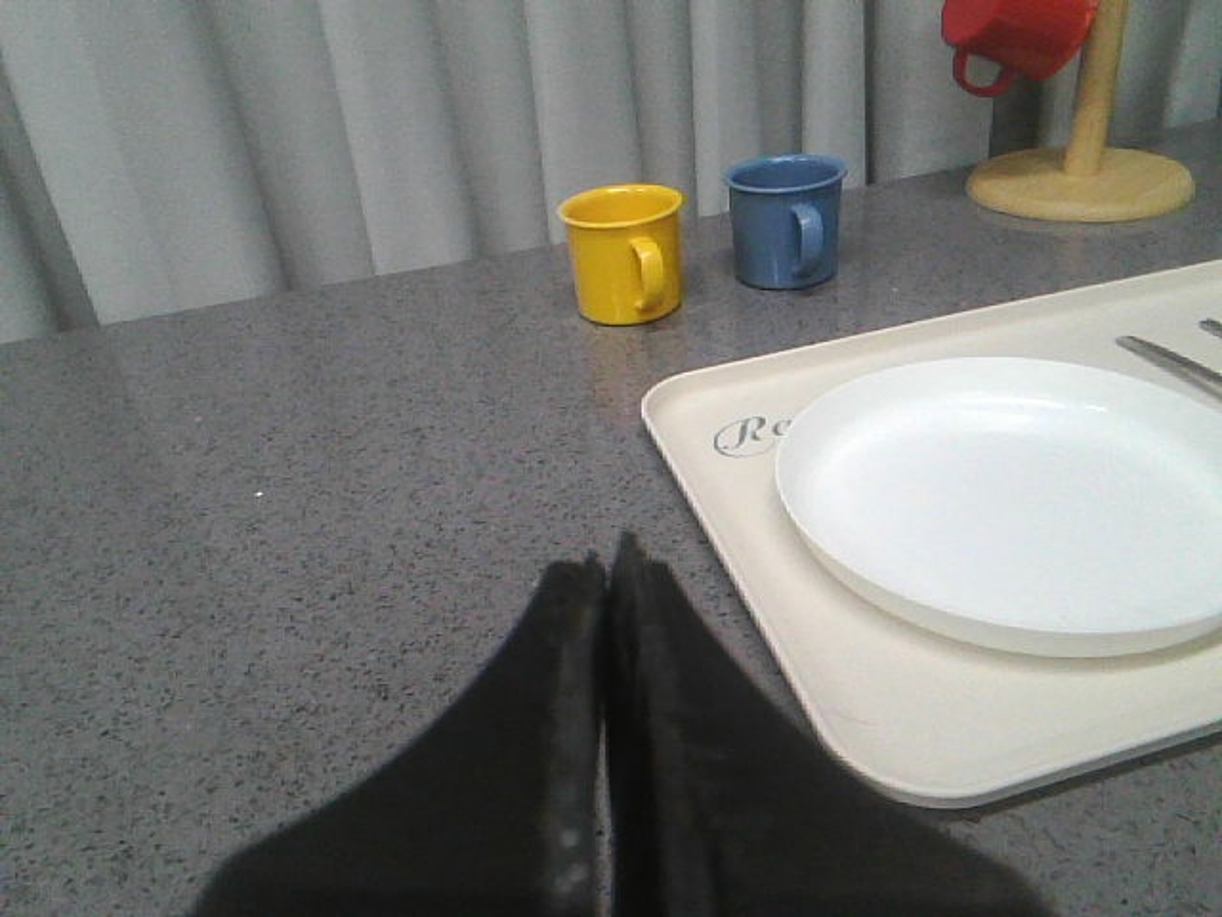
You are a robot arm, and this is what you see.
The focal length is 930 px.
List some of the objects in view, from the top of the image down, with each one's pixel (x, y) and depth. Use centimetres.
- wooden mug stand: [1087, 180]; 69.9 cm
- blue mug: [785, 209]; 58.4 cm
- yellow mug: [623, 239]; 55.9 cm
- white plate: [1039, 507]; 38.0 cm
- beige tray: [927, 719]; 29.6 cm

